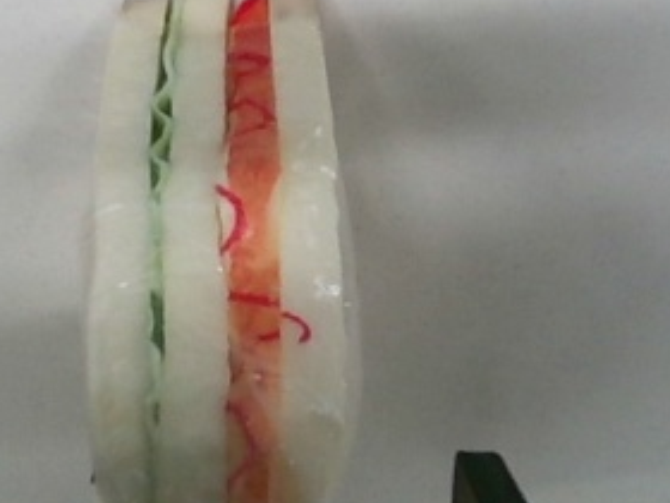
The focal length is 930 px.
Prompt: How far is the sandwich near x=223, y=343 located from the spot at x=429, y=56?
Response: approx 9.7 cm

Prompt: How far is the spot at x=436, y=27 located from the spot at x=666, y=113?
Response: approx 6.2 cm

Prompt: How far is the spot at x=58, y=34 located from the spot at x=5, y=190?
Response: approx 4.3 cm

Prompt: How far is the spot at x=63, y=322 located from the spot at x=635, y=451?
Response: approx 16.1 cm

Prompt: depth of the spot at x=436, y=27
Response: That's 22.5 cm.

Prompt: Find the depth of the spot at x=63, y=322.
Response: It's 24.6 cm away.

